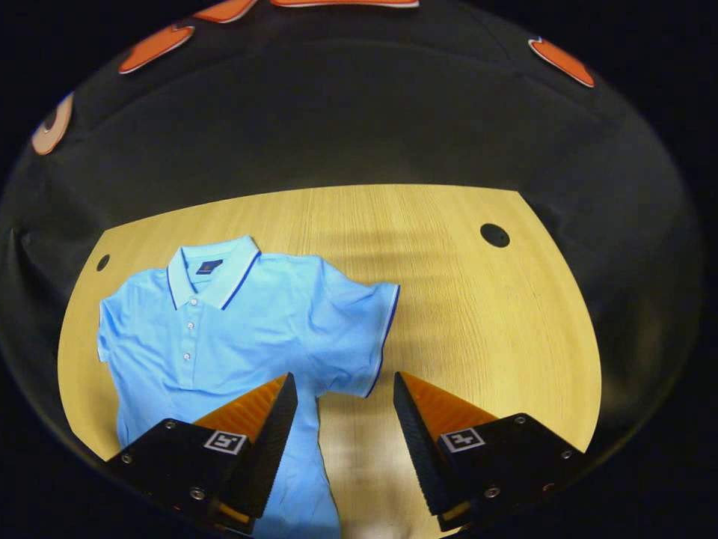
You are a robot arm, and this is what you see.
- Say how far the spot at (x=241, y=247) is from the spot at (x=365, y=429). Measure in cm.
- approx 29.8 cm
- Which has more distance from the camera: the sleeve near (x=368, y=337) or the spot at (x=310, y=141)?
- The spot at (x=310, y=141) is deeper.
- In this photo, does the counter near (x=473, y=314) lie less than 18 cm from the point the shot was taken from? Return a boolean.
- false
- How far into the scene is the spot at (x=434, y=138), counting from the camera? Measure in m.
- Somewhere near 0.286 m.
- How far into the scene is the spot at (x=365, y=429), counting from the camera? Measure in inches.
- Depth: 7.1 in.
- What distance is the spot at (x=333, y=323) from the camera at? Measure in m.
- Maybe 0.249 m.
